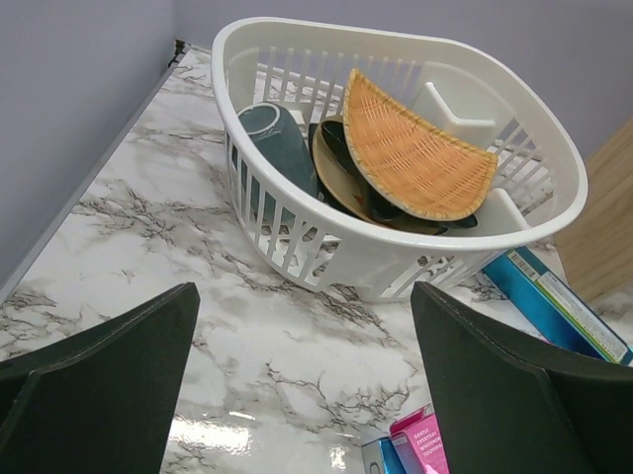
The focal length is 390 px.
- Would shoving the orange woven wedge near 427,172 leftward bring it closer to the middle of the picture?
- Yes
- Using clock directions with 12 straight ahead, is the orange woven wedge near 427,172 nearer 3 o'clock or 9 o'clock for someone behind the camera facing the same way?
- 3 o'clock
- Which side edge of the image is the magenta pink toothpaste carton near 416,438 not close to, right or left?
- Left
